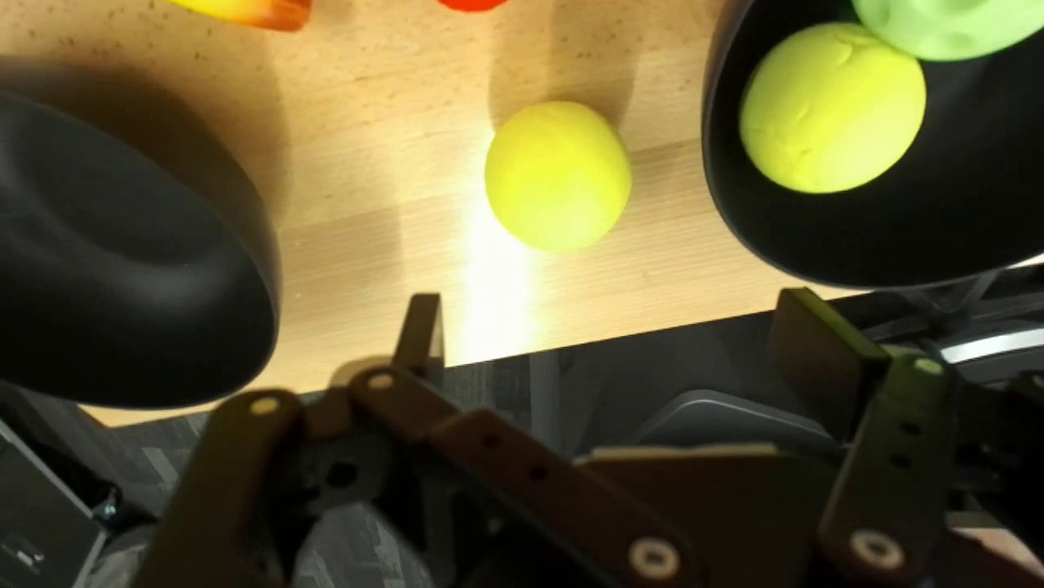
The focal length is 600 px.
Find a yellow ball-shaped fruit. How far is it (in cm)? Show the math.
Pixel: (559, 175)
Edges: (533, 104), (580, 248)
Apparent span = sqrt((580 - 533)**2 + (248 - 104)**2) = 151 px
Actual span ~ 5.7 cm
Distance from the camera = focal length * actual span / apparent span = 600 * 5.7 / 151 = 22.6 cm
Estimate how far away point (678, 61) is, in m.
0.241
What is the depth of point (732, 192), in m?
0.212
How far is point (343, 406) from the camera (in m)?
0.107
